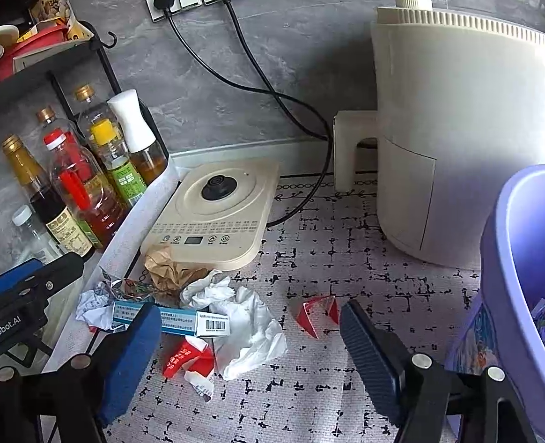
> Range to the surface at (226, 223)? Give it in centimeters. Round it.
That's 37 cm.
> In the actual world, the surface at (226, 223) is how far from the surface at (246, 354)? Give it in centimeters. Round it.
Roughly 18 cm.
> Between the surface at (246, 354) and the surface at (84, 57), which is further from where the shot was taken?
The surface at (84, 57) is the farther one.
> In this picture, how far from the camera is the surface at (393, 312)? Give it in centimeters. Round it.
Looks like 26 cm.
